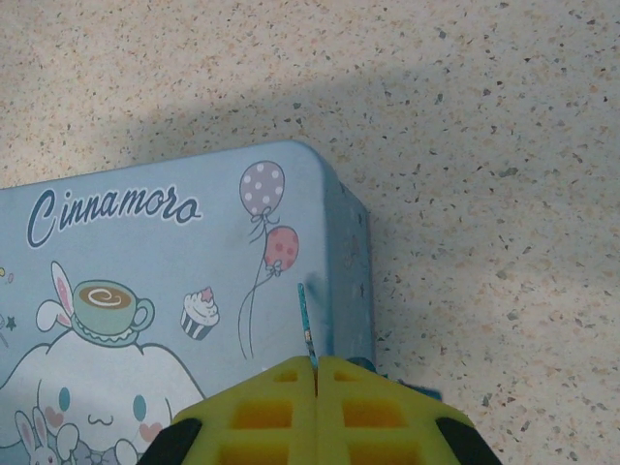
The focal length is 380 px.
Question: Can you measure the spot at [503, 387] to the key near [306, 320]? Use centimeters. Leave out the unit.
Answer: 10.3

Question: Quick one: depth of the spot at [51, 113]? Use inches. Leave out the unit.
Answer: 10.5

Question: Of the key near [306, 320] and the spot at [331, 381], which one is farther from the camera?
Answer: key near [306, 320]

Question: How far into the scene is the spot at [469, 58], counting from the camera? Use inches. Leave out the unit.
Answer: 6.9

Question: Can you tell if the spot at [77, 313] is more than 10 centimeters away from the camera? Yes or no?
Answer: Yes.

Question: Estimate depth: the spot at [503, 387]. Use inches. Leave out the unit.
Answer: 6.1

